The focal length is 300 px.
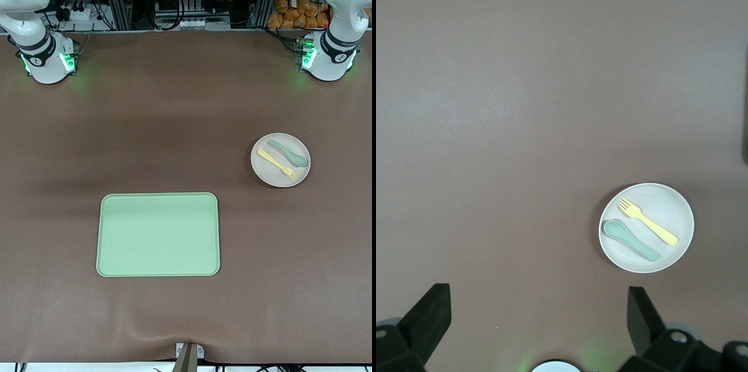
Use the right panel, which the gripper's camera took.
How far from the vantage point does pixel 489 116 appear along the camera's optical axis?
0.601 m

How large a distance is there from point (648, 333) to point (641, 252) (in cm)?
56.0

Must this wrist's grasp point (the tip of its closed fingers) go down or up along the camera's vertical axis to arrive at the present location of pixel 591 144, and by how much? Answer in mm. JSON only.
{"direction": "up", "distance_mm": 148}

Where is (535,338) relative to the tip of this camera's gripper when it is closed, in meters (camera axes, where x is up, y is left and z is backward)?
(-0.297, 0.052, -0.540)

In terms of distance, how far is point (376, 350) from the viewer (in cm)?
9.3

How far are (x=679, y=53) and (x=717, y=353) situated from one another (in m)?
0.594

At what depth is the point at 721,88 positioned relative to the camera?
59.1cm

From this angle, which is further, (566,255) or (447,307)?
(566,255)

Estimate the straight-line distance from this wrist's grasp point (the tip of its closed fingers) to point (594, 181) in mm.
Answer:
478

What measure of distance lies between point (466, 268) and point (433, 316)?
1.892 feet

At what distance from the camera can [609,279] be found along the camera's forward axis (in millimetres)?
674

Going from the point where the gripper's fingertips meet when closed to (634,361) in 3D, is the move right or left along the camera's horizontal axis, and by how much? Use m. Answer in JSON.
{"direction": "right", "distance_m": 0.033}

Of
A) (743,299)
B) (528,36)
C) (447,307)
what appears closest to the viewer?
(447,307)

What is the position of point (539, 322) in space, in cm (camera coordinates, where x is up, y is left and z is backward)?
(-31.8, 5.4, -69.5)

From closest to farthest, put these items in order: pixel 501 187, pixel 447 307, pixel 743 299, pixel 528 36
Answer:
pixel 447 307 → pixel 528 36 → pixel 501 187 → pixel 743 299

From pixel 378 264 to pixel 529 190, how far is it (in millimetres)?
382

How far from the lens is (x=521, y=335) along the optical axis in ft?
2.302

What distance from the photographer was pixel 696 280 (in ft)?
2.215

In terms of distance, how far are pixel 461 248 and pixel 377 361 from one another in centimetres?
60.1

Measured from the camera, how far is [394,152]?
614mm

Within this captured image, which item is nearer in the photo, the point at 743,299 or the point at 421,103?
the point at 421,103

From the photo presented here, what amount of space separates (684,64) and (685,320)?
0.565 meters

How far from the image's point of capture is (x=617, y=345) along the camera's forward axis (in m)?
0.709

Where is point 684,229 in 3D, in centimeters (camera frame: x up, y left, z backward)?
(-9.4, -26.1, -64.3)

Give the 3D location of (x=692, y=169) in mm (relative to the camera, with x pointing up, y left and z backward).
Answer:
(33, -271, -625)

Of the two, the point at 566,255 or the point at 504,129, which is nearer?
the point at 504,129

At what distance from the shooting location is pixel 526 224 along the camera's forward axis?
0.647 m
